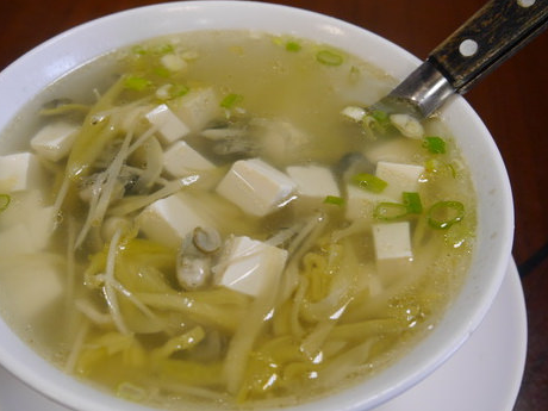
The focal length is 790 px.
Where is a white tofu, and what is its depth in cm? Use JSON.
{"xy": [256, 186], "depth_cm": 25.6}
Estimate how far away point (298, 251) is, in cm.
24.3
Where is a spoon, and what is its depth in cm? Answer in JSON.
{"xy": [480, 43], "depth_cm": 25.8}
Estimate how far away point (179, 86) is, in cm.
29.4
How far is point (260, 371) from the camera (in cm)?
21.9
